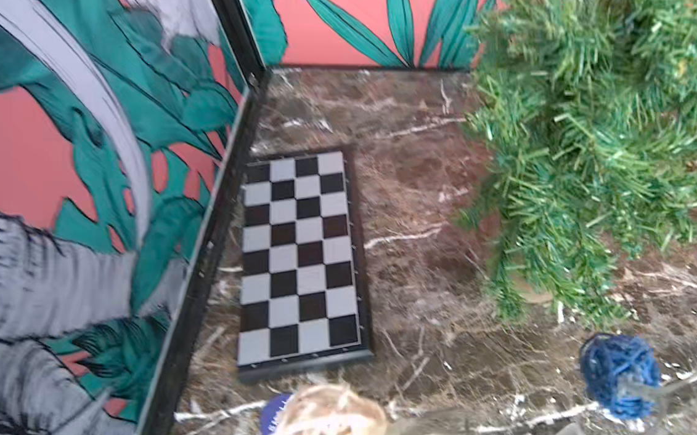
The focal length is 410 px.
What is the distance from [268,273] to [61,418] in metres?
0.213

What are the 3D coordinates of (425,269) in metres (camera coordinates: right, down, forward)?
(0.098, 0.061, 0.506)

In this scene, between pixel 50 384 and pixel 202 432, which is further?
pixel 202 432

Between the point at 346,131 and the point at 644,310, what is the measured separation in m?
0.466

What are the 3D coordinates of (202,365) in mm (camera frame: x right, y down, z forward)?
(-155, 155, 489)

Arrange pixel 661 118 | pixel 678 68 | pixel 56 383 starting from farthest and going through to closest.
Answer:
pixel 56 383 > pixel 661 118 > pixel 678 68

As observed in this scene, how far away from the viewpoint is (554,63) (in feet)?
0.774

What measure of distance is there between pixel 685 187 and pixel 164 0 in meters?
0.597

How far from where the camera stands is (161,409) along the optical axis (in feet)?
1.671

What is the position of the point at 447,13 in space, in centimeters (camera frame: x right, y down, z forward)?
(15.9, -29.8, 65.0)

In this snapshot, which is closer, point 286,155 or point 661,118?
point 661,118

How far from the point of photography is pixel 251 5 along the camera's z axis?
2.298ft

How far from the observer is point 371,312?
48.1cm

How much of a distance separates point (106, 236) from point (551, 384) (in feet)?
1.577

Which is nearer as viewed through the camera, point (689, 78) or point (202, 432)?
point (689, 78)

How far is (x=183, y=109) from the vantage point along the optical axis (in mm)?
602

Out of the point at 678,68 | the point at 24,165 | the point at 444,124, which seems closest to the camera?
the point at 678,68

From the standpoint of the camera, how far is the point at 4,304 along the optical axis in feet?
1.199

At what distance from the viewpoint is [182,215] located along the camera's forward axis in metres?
0.600

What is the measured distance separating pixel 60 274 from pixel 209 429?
0.194 meters

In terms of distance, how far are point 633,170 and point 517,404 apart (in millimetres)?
260

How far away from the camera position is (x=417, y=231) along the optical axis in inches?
21.09

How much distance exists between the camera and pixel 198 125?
2.087ft
